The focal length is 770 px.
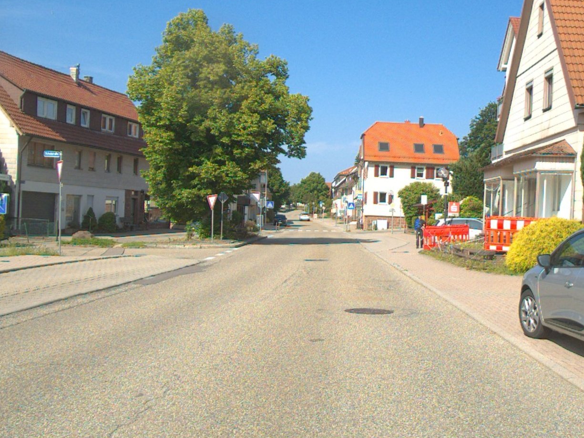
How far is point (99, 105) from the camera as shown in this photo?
57.0 m

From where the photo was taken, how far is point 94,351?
887 cm

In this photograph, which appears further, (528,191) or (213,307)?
(528,191)

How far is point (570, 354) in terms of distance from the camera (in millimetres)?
8575

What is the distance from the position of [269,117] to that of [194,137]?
5.84 metres

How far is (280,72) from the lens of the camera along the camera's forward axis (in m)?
45.1

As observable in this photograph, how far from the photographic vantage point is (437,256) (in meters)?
28.5

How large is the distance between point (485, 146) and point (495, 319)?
1969 inches

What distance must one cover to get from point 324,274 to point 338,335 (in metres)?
11.0

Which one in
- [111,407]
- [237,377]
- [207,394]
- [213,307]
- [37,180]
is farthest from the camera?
[37,180]

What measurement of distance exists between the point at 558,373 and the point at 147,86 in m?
34.2

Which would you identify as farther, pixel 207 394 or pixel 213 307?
pixel 213 307

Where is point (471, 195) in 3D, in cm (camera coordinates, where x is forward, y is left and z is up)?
(5874, -1383, 176)

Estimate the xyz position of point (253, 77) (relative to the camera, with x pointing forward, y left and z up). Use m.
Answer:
(44.79, 2.22, 7.79)

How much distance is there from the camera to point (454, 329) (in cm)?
1060

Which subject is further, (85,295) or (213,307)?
(85,295)

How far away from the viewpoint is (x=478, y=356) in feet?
27.7

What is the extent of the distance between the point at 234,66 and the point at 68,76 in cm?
2219

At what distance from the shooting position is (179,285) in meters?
17.5

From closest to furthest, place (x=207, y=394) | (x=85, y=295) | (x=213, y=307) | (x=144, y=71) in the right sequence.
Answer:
(x=207, y=394) < (x=213, y=307) < (x=85, y=295) < (x=144, y=71)

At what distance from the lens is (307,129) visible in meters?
43.1

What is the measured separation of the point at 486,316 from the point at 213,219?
32581mm

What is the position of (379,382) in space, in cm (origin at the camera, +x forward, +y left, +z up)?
(721, -82, -147)
